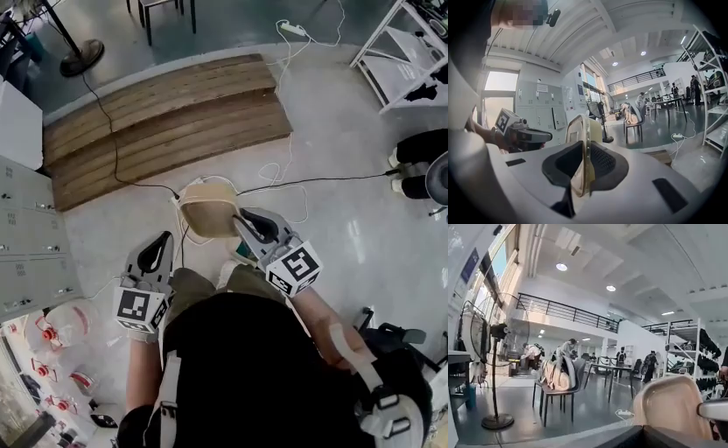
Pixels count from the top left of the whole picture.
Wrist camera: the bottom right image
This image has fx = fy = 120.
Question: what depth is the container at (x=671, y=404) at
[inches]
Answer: I'd estimate 5.1 in.

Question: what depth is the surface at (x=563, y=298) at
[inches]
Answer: I'd estimate 276.0 in.

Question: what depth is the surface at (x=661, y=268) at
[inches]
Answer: I'd estimate 75.2 in.

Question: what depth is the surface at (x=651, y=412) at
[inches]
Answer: I'd estimate 4.9 in.

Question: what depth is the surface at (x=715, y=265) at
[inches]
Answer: I'd estimate 50.6 in.

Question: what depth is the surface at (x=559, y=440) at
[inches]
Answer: I'd estimate 43.5 in.

